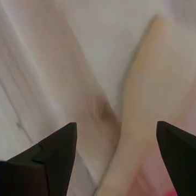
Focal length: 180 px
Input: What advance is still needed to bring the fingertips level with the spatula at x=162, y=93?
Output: ~53mm
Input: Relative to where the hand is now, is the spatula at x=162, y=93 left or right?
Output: right
